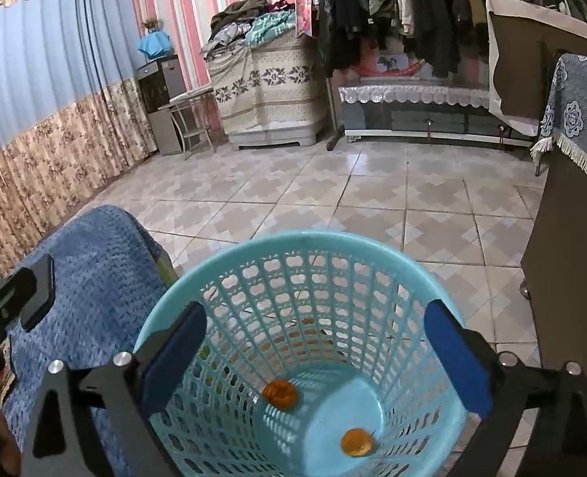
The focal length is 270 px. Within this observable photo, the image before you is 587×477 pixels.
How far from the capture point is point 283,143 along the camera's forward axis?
6.336 feet

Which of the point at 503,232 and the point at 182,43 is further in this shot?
the point at 182,43

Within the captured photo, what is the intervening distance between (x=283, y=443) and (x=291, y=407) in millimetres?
57

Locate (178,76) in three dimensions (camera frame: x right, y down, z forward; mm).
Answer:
(-1212, -1615, 2252)

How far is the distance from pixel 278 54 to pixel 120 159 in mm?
1979

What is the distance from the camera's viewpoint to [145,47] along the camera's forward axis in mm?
1926

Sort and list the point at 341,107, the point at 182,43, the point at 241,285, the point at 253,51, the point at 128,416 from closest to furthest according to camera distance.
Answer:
the point at 128,416 < the point at 241,285 < the point at 253,51 < the point at 341,107 < the point at 182,43

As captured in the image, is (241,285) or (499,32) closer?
(241,285)

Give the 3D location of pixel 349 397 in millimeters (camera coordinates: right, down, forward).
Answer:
(74, 227, 333)

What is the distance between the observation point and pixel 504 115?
1050 millimetres

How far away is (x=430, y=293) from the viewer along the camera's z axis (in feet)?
0.604

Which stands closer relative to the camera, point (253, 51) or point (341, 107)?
point (253, 51)

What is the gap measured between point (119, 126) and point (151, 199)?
50.84 inches

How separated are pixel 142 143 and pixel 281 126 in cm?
177.1

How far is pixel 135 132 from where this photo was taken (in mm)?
2431

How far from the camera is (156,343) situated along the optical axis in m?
0.078

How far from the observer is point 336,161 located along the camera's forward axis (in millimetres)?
1591

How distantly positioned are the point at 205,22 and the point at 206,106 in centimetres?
86.8

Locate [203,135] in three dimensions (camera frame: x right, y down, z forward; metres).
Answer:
(-0.888, -0.978, 2.413)

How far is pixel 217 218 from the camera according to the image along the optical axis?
4.362ft

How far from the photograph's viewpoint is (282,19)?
1360mm

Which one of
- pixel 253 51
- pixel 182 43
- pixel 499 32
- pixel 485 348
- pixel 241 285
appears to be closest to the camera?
pixel 485 348

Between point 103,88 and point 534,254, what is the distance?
3.305 metres
